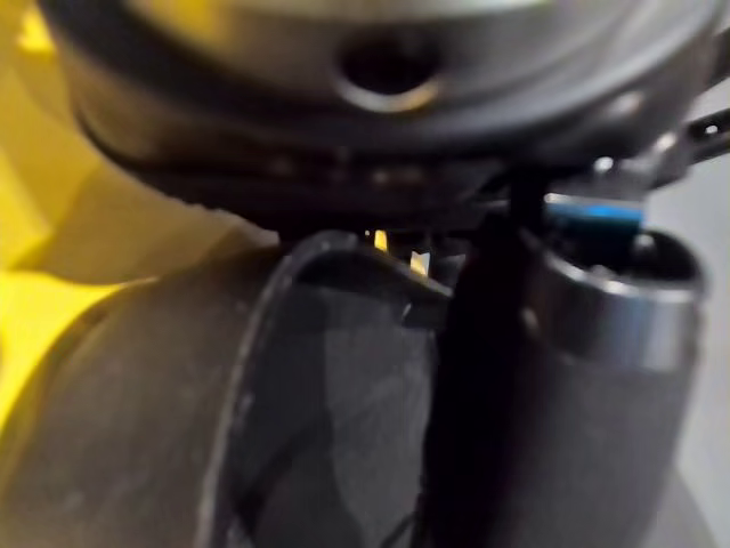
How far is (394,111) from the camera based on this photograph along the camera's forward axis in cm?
4.5

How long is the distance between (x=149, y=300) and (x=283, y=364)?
0.223 feet

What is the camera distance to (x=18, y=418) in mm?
72

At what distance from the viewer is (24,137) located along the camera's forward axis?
0.233ft

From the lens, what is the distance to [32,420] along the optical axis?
0.212 feet

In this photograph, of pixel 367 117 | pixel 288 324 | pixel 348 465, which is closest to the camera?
pixel 367 117

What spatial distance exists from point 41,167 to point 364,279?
7.7cm

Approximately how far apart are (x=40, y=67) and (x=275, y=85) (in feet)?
0.225

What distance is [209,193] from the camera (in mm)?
65

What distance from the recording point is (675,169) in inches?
2.59

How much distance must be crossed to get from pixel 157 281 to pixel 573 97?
0.076 metres

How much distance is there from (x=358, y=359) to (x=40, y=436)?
0.335 ft

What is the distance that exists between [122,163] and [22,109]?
35 millimetres

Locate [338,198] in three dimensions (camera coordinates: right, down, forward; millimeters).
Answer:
(-8, -17, 62)

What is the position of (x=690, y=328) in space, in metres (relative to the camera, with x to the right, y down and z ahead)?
(0.039, 0.004, 0.043)

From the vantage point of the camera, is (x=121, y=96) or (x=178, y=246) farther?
(x=178, y=246)

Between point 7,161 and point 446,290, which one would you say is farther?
point 446,290

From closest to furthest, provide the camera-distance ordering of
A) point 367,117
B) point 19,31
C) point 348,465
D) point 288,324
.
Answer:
point 367,117 < point 19,31 < point 288,324 < point 348,465

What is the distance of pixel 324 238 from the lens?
0.210 feet

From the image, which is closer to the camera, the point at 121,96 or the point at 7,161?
the point at 121,96

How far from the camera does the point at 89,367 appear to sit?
0.060 metres

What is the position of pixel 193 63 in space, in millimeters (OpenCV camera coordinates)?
(-23, -29, 42)

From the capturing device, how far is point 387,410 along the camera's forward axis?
169mm
